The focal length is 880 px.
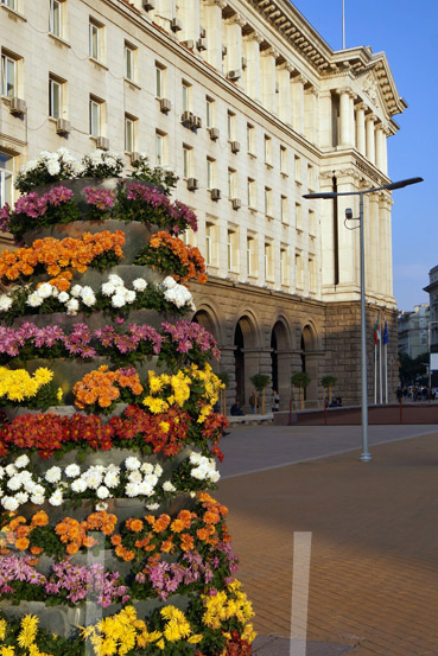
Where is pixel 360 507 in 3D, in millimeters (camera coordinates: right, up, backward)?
(2290, -2914, -14386)

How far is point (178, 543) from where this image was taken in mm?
4880

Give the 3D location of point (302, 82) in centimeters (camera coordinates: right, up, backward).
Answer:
(551, 1639, -6017)

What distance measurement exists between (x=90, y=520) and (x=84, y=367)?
87 centimetres

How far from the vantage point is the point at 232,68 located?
4853 centimetres

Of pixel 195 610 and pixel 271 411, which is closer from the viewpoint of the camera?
pixel 195 610

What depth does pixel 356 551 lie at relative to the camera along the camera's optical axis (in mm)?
10547

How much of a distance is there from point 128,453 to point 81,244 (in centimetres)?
121

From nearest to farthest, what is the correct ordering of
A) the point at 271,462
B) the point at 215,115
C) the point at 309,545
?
the point at 309,545 → the point at 271,462 → the point at 215,115

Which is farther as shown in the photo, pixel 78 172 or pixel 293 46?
pixel 293 46

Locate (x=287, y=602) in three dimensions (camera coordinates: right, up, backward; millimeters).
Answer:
(628, -2503, -8015)

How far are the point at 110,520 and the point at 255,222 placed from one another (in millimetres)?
46159

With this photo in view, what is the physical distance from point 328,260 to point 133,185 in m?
57.1

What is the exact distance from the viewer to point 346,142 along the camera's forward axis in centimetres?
6297

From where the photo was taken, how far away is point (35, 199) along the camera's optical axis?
17.5ft

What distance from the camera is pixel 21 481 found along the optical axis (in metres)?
4.70

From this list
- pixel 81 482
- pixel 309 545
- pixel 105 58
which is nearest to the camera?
pixel 81 482

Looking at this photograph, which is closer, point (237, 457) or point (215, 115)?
point (237, 457)

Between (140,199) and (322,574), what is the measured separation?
5389 mm

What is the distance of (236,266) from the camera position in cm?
4764

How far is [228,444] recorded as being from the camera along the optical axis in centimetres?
2958

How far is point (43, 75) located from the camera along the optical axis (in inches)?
1187

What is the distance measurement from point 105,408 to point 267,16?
169 ft
